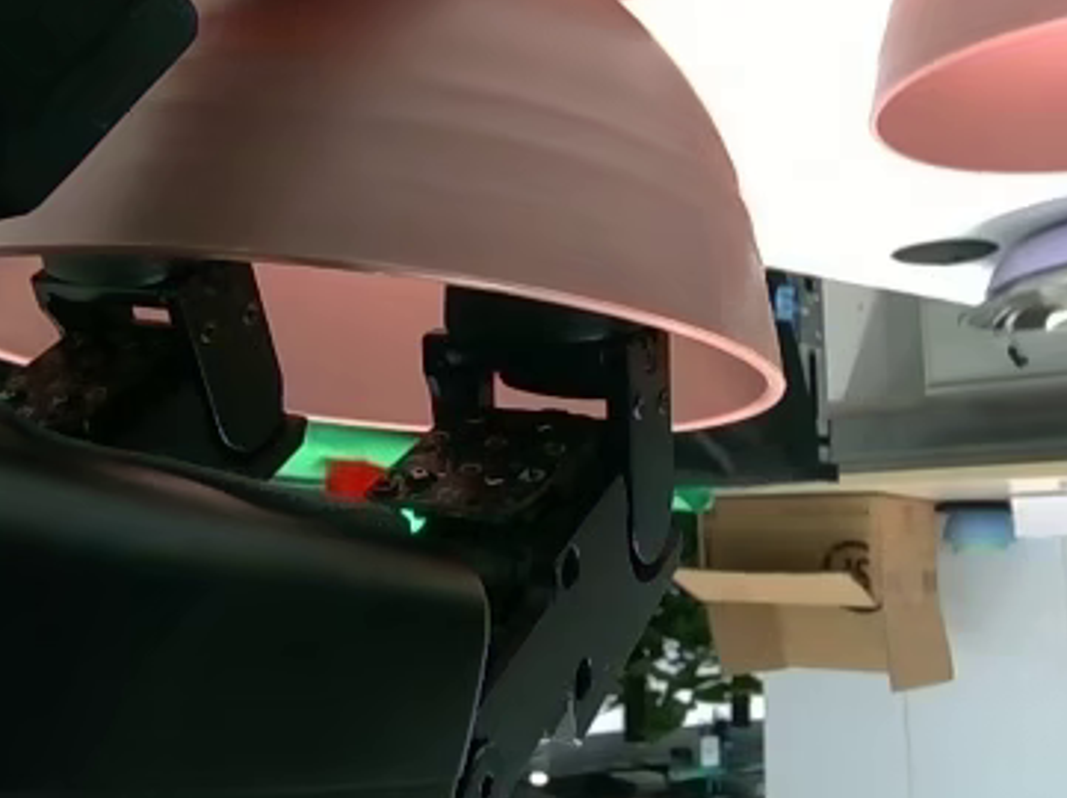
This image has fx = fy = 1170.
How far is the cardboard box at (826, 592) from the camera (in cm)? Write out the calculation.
Actual span ~ 40.2 cm
Edge pixels: (690, 592), (935, 592)
Span in the image = 935 - 690 = 245 px
Distance = focal length * actual span / span in the image = 1170 * 40.2 / 245 = 192.0 cm
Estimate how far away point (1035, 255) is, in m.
0.560
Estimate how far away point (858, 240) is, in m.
0.613
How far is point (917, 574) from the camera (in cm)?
190.8
